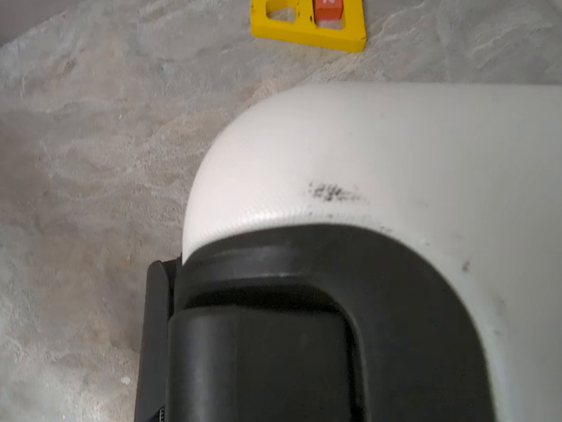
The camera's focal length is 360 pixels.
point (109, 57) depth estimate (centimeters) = 44
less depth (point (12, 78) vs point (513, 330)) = point (513, 330)
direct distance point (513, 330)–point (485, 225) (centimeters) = 2
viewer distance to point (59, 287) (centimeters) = 34
